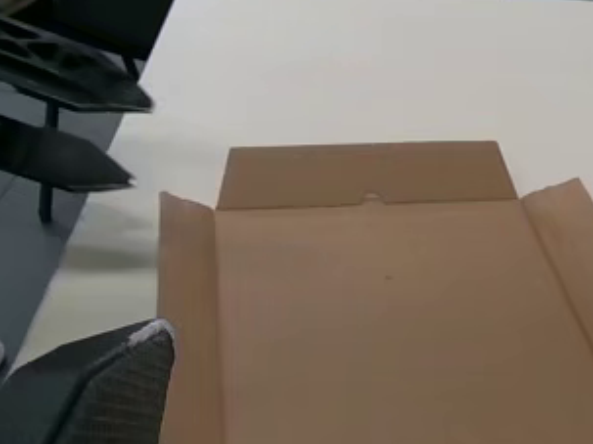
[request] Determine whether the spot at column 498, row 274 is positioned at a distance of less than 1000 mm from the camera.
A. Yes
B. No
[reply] A
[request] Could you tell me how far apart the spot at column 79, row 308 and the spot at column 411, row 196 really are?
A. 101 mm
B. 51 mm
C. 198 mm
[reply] C
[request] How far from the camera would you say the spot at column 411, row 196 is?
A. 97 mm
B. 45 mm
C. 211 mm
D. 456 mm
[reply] D
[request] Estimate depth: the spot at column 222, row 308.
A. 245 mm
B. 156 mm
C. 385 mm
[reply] C
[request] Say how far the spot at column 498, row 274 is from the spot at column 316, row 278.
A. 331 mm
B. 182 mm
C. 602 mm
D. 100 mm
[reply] D
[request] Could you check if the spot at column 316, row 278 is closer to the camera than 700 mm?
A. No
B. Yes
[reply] B
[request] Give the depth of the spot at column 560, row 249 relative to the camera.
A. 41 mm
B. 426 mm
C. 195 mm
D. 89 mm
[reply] B
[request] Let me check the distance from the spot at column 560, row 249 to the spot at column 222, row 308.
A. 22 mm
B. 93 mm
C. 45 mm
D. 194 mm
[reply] D
